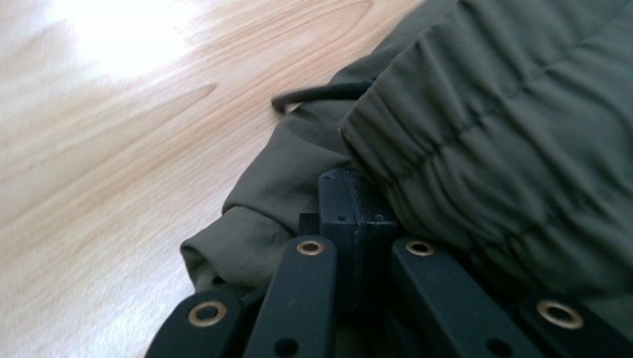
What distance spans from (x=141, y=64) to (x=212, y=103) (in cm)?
3.5

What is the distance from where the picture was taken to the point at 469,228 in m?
0.067

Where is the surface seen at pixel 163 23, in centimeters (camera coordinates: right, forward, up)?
(-7.0, 14.6, 7.1)

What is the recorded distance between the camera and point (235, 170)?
121 millimetres

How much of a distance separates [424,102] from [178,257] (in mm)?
88

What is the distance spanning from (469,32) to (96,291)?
12.0cm

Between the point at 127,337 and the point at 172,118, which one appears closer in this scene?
the point at 127,337

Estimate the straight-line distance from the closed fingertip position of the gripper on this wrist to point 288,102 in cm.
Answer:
4.3

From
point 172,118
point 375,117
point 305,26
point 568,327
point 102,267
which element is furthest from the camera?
point 305,26

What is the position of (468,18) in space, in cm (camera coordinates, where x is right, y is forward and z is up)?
(3.0, 6.4, 3.2)

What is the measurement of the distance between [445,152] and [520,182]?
0.014m

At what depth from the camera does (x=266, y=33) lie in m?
0.154

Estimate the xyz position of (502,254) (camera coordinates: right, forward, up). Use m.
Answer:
(0.037, 0.065, -0.015)

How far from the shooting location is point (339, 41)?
161 millimetres

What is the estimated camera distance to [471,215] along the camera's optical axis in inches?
2.58

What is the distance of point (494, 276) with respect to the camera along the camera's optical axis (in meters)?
0.067

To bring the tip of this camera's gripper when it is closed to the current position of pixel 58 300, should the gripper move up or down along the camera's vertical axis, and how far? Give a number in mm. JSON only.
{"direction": "down", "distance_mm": 28}

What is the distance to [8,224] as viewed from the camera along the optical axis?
0.100 metres

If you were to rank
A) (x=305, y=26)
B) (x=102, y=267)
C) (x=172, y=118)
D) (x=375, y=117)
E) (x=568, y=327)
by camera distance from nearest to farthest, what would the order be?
1. (x=568, y=327)
2. (x=375, y=117)
3. (x=102, y=267)
4. (x=172, y=118)
5. (x=305, y=26)

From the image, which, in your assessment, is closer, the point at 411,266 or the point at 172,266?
the point at 411,266

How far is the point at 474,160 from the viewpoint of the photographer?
6.3cm

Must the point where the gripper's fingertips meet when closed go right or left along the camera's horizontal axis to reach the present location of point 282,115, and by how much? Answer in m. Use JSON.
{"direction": "left", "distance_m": 0.023}

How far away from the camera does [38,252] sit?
9.8 centimetres

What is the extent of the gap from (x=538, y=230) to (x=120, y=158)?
0.126 metres

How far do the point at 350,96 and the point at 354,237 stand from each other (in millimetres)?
58

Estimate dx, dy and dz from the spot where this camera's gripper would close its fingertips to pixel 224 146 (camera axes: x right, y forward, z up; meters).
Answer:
(-0.045, 0.011, 0.020)

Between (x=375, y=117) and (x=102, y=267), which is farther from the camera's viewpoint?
(x=102, y=267)
